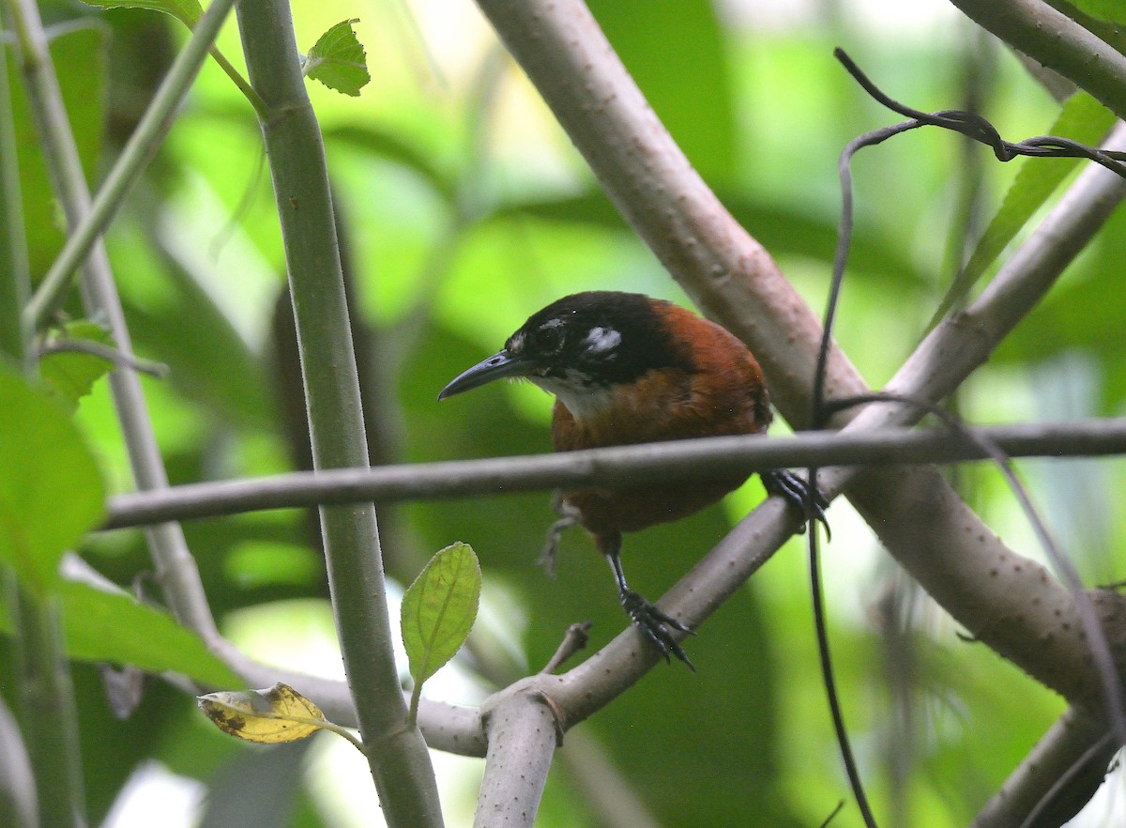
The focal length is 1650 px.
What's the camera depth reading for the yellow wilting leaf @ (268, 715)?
34.6 cm
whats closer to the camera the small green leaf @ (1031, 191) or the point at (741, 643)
the small green leaf @ (1031, 191)
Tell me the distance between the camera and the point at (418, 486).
26.5 cm
